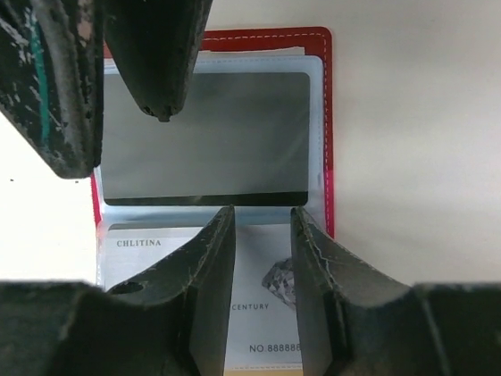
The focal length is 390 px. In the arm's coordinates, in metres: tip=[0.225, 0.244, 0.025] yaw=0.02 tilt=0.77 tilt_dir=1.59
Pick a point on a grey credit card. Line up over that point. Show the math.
Grey credit card: at (221, 157)
Going straight down, the gripper lands at: (262, 209)
Offset right in the picture ≈ -0.017 m
Offset up in the picture ≈ 0.020 m
Picture right, in the arm's axes = (cos(yaw), sin(yaw)) = (cos(0.02), sin(0.02)) = (1.000, 0.020)
Picture up, in the arm's axes = (-sin(yaw), cos(yaw)) = (-0.020, 1.000)
Move = offset right * picture right + offset up * picture up = -0.017 * (1.000, 0.020) + 0.020 * (-0.020, 1.000) = (-0.017, 0.020) m
Target = tip + move = (0.225, 0.244) + (-0.017, 0.020) = (0.208, 0.264) m
Length of the move = sqrt((-0.017)^2 + 0.020^2) = 0.026 m
Lined up to begin with (within 0.02 m)? 0.026 >= 0.02, so no
